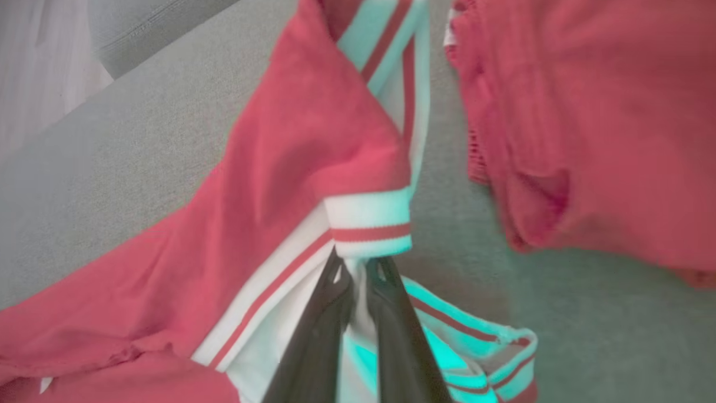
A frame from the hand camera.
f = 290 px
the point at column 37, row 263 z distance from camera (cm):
28
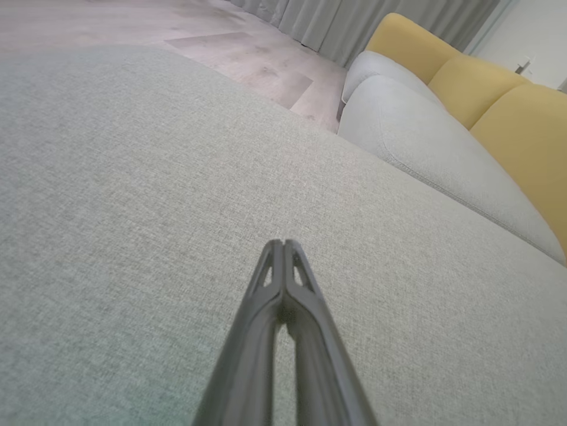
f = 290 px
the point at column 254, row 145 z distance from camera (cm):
27
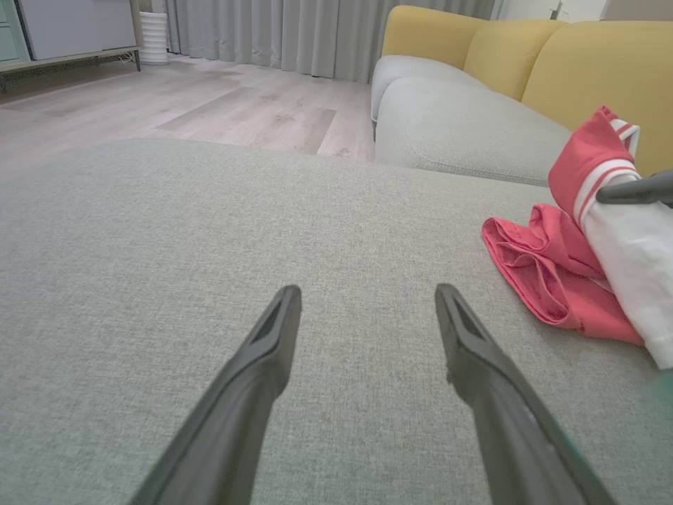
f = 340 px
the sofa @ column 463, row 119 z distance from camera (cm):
79
